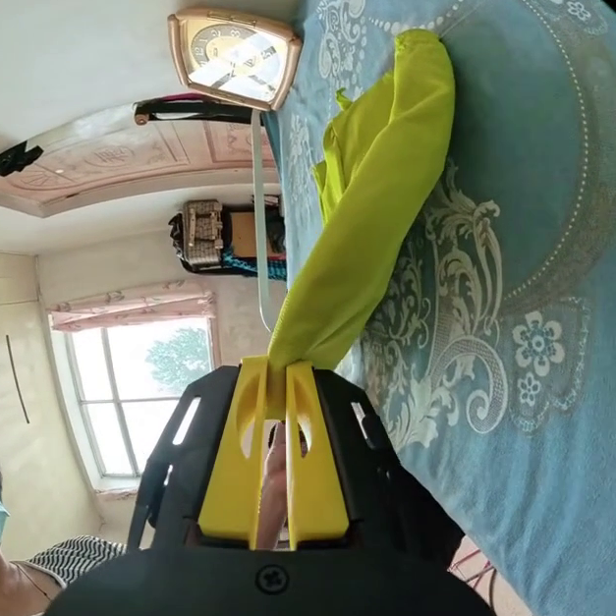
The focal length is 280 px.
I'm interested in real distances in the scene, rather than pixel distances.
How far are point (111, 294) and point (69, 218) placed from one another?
119.8 cm

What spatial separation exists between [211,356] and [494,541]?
3.44 metres

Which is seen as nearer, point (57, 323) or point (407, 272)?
point (407, 272)

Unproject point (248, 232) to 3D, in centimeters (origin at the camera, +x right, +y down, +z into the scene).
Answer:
(-53.9, -71.3, 250.9)

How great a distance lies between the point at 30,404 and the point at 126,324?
170.3cm

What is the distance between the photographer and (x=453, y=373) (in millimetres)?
237

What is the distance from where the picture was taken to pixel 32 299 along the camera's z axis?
2.53m

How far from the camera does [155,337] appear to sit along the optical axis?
318.4 cm

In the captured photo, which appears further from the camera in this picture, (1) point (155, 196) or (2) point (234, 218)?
(2) point (234, 218)

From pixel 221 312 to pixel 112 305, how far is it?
4.500 ft

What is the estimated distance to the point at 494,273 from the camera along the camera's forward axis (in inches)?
7.68

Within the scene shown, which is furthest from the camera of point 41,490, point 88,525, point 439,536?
point 88,525

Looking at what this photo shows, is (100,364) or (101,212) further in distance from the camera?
(100,364)

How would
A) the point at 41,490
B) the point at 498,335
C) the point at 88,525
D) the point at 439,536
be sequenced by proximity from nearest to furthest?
the point at 498,335
the point at 439,536
the point at 41,490
the point at 88,525

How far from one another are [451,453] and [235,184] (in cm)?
228.7

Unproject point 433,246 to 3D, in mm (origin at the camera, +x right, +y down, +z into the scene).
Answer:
(127, -66, 268)

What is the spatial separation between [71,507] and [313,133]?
4.87 metres

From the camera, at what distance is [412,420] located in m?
0.29

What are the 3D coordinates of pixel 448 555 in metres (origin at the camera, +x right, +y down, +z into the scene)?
(0.214, 0.326, 0.255)

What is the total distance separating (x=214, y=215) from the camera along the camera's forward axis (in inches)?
89.89

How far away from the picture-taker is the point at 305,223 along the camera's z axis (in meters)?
0.77

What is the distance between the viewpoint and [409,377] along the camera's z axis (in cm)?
30.7

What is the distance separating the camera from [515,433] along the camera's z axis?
0.519ft
